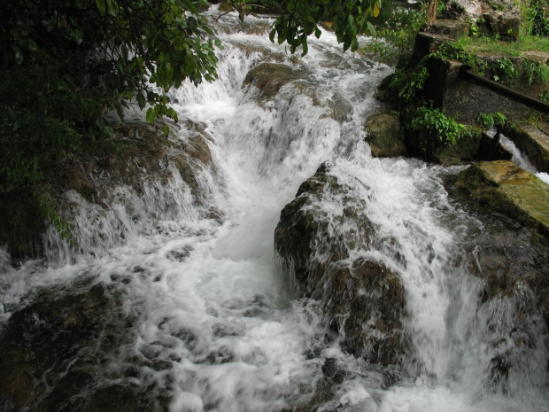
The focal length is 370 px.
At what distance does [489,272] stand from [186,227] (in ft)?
13.8

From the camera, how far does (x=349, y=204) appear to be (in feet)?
15.7

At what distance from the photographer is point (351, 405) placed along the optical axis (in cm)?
338

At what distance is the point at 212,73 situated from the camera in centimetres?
351

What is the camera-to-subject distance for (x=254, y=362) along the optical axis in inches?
145

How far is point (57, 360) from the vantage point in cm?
355

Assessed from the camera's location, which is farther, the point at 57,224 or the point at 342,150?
the point at 342,150

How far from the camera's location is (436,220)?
5031 millimetres

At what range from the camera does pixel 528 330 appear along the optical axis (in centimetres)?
368

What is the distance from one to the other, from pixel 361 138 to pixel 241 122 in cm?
259

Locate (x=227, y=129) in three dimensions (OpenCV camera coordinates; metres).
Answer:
(-1.02, -1.64, 7.88)

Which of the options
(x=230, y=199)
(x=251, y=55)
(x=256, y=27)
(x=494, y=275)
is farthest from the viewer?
(x=256, y=27)

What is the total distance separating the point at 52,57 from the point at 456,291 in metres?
5.45

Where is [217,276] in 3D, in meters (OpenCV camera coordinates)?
(-0.76, 0.95, 4.88)

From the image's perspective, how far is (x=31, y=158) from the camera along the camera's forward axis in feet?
13.6

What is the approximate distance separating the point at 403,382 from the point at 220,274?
2.52 m

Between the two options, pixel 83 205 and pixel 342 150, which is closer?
pixel 83 205

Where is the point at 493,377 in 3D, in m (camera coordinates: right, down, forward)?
(2.14, 1.68, 3.57)

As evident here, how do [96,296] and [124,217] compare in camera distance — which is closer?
[96,296]

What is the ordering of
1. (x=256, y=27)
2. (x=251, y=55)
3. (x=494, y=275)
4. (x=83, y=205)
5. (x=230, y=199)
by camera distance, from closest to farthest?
(x=494, y=275) → (x=83, y=205) → (x=230, y=199) → (x=251, y=55) → (x=256, y=27)

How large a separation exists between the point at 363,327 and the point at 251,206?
3.23 m

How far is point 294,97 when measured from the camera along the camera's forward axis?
25.9 ft

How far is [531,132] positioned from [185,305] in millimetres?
6373
